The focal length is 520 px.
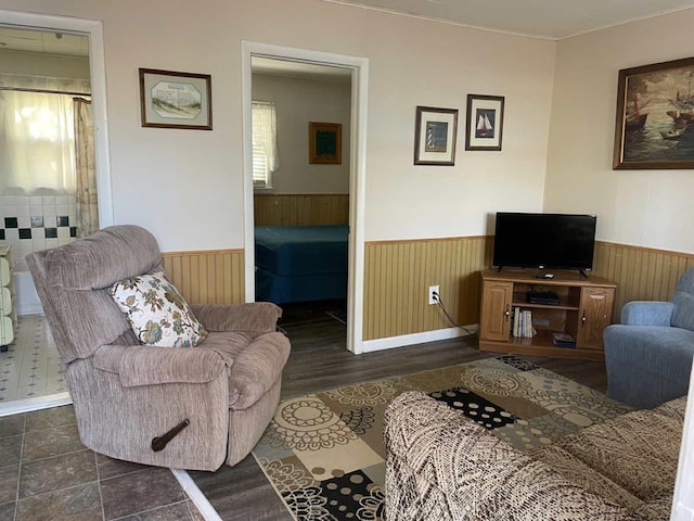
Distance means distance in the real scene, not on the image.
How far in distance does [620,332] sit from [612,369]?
247 millimetres

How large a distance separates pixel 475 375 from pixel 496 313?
67 centimetres

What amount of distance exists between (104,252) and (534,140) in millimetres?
3590

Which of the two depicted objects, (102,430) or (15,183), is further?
(15,183)

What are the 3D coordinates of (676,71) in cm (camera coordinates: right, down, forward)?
(225, -129, 352)

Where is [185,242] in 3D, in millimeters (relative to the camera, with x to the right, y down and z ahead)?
(-1032, -115, 3301)

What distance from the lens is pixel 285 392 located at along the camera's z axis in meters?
3.25

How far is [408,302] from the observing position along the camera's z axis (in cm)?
419

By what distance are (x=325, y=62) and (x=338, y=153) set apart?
3.64 metres

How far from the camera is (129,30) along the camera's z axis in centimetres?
296

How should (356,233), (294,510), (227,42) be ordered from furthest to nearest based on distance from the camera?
(356,233), (227,42), (294,510)

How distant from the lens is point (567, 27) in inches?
158

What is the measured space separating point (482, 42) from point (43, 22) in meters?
3.05

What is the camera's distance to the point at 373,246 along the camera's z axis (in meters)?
3.95

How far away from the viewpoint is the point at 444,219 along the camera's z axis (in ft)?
13.9

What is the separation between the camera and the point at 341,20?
3562 millimetres

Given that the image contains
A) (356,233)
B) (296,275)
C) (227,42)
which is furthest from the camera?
(296,275)

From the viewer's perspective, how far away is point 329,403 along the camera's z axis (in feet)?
10.2

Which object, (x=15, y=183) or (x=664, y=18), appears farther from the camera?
(x=15, y=183)

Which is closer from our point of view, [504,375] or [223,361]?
[223,361]

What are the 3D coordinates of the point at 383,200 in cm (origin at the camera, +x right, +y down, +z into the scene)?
(28, -46, 393)

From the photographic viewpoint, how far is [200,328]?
9.17 ft

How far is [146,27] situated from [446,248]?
8.80ft
